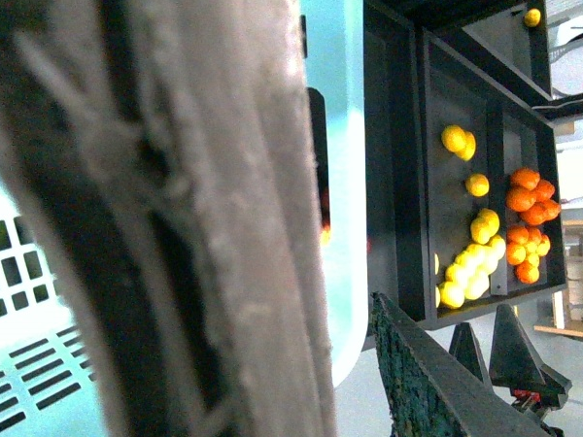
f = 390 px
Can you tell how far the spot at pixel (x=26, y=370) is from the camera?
Its depth is about 10 in.
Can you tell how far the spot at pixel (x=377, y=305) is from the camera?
Its depth is about 4 in.
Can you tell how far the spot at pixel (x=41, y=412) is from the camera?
Its depth is about 9 in.
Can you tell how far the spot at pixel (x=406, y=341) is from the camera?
Its depth is about 3 in.
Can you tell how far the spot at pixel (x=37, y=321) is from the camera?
Its depth is about 11 in.
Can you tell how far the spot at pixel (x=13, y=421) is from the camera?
Its depth is about 9 in.
